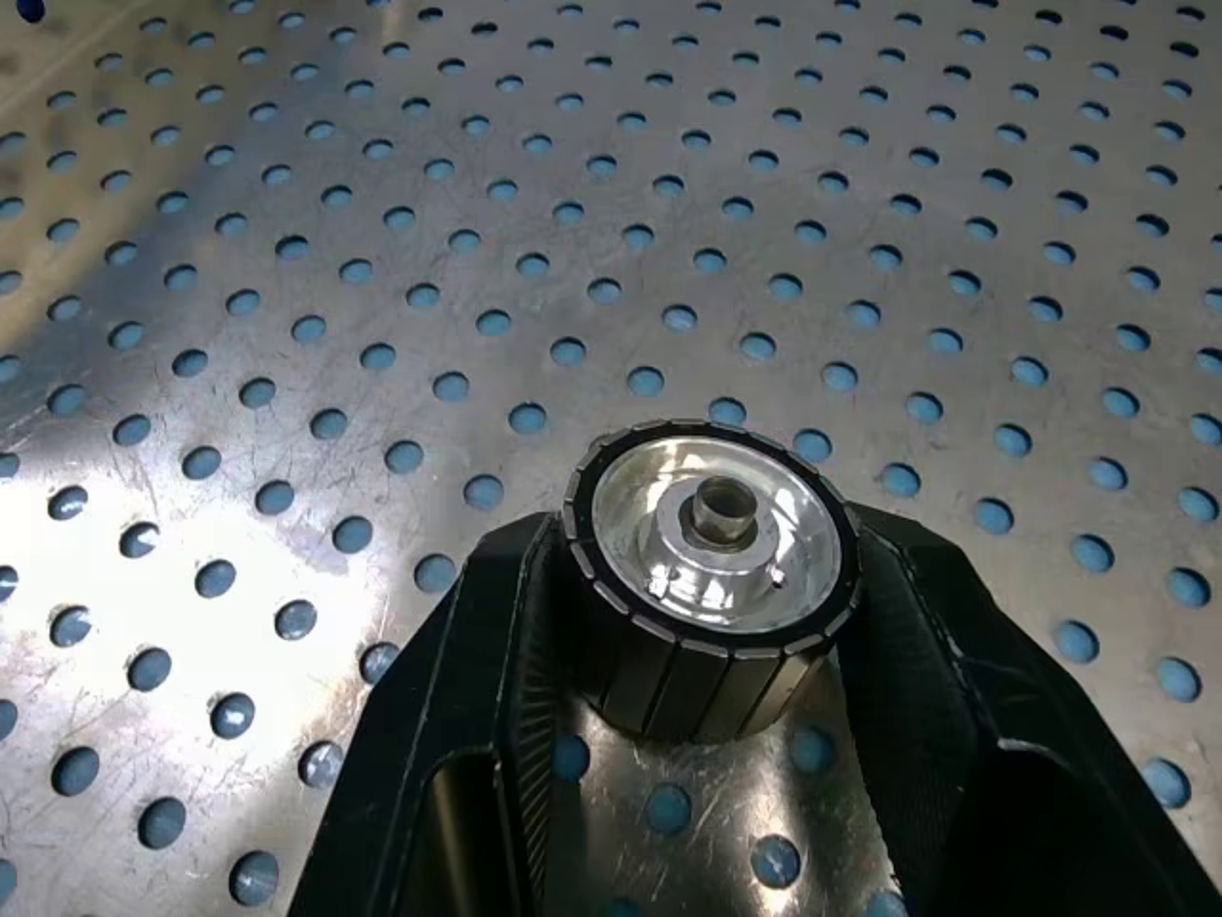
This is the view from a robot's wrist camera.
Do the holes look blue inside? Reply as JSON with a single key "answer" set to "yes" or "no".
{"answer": "yes"}
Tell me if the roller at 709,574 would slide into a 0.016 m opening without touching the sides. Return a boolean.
false
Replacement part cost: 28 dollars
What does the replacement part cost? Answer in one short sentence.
The replacement part costs 28 dollars.
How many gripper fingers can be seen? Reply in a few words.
Two fingers
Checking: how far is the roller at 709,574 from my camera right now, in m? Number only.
0.085
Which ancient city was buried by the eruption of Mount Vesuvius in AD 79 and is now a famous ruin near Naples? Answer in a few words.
Pompeii
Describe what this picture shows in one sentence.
A black two-fingered gripper is holding a round metal part with a ribbed outer edge above a shiny metal sheet full of holes.
